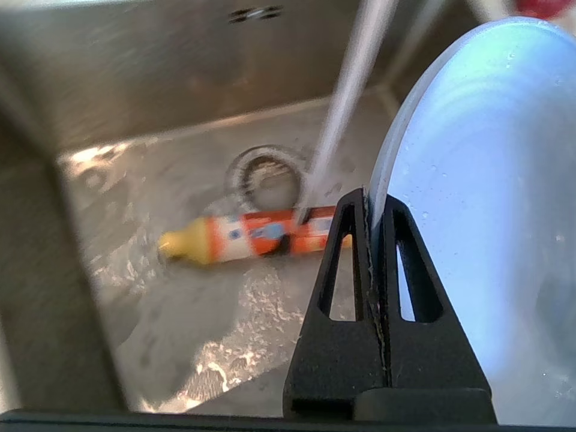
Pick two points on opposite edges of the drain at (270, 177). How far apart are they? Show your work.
Actual span ≈ 10.2 cm
Edge pixels: (226, 180), (302, 176)
Span in pixels = √((302 − 226)² + (180 − 176)²) = 76 px
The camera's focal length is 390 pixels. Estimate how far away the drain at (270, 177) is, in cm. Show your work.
Depth = focal length × actual span / span in pixels = 390 × 10.2 / 76 = 52.3 cm
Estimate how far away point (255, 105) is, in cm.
52.8
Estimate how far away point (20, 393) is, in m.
0.218
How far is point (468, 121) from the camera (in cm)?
17.2
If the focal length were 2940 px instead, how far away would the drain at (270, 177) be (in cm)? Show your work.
Depth = focal length × actual span / span in pixels = 2940 × 10.2 / 76 = 394.6 cm
